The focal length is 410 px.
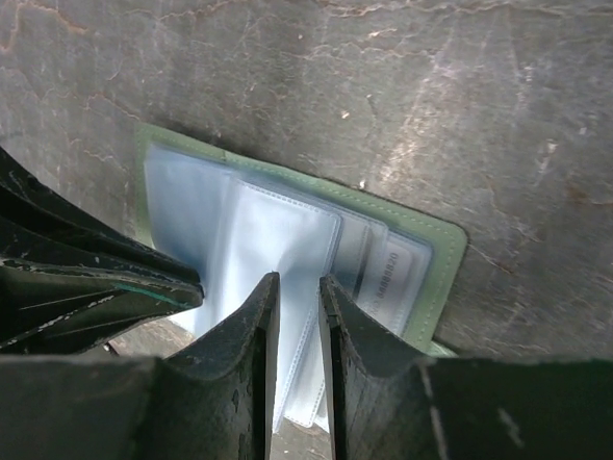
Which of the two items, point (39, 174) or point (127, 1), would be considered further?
point (39, 174)

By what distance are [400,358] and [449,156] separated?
0.252ft

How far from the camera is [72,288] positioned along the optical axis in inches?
6.41

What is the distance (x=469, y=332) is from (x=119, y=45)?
212 mm

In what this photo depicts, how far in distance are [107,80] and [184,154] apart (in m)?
0.08

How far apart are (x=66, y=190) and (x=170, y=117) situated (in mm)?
123

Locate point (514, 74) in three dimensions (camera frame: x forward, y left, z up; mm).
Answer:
(114, -58, 44)

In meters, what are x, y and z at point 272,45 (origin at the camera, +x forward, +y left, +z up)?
(0.157, 0.013, 0.071)

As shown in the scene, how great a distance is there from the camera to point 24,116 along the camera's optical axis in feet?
0.93

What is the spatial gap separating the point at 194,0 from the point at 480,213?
0.15 m

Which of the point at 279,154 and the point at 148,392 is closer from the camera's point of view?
the point at 148,392

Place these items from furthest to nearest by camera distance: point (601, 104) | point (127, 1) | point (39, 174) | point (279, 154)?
point (39, 174) → point (127, 1) → point (279, 154) → point (601, 104)

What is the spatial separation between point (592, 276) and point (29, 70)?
326 millimetres

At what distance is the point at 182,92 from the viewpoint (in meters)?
0.19

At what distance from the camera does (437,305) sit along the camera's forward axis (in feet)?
0.46

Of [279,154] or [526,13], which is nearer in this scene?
[526,13]

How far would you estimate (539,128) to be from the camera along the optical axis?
0.374 feet

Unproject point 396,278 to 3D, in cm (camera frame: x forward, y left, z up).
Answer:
(14.7, -3.2, -1.7)

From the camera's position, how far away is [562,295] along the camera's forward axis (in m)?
0.12

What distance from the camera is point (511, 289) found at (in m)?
0.13

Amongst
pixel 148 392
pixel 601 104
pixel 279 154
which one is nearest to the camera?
pixel 148 392

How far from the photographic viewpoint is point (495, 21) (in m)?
0.12

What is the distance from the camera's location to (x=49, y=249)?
147 millimetres
